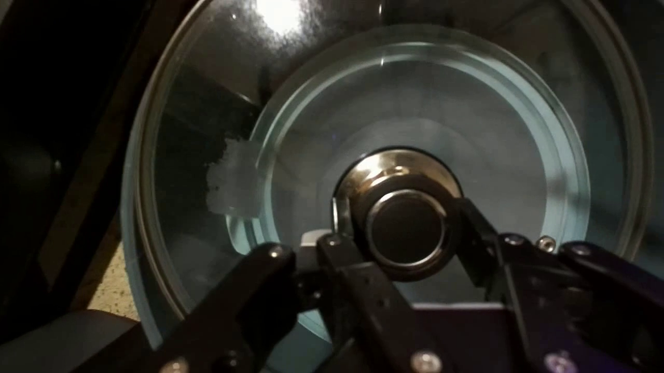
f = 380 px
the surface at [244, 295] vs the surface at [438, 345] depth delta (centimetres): 2.4
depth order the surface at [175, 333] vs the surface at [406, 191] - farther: surface at [406, 191]
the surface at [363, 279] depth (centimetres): 9.7
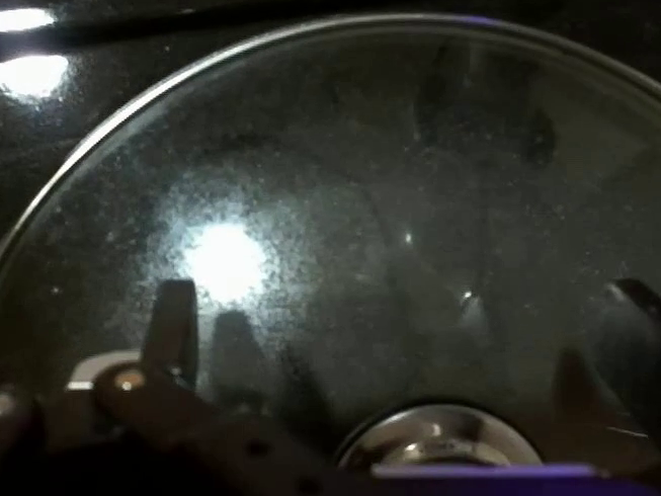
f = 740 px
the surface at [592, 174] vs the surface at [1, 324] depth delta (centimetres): 3.2
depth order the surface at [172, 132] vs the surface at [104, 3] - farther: surface at [104, 3]
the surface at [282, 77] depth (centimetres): 21.3
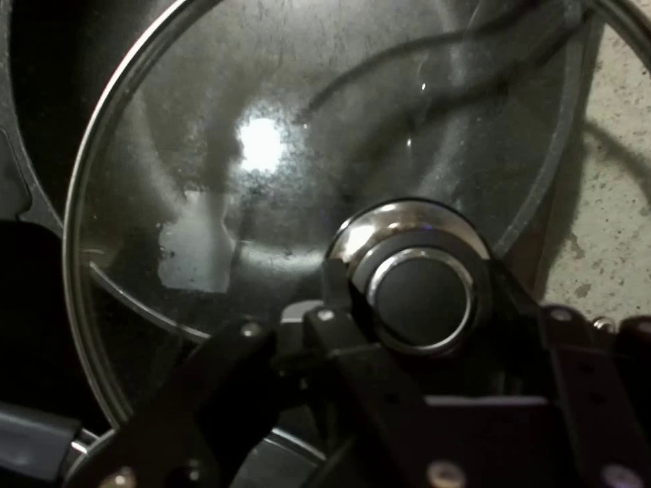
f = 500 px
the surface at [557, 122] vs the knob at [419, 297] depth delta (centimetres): 9.5
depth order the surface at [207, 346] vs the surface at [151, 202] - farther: surface at [151, 202]
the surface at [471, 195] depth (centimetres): 27.2
